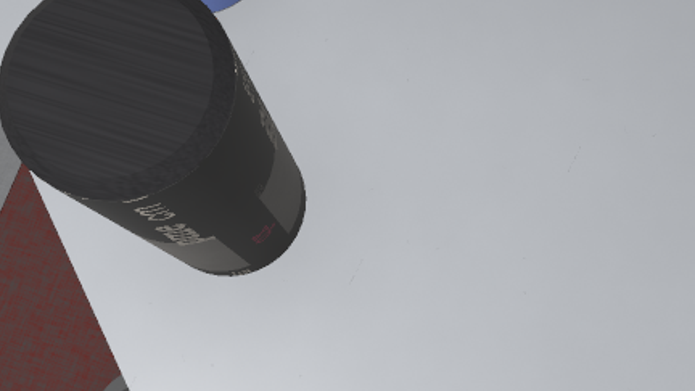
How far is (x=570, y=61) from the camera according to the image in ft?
1.11

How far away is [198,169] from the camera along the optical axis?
208 mm

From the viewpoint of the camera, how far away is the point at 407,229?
0.33m

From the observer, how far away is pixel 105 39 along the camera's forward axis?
20.9 centimetres

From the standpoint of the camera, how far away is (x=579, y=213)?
0.33m

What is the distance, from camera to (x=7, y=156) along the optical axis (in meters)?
1.76
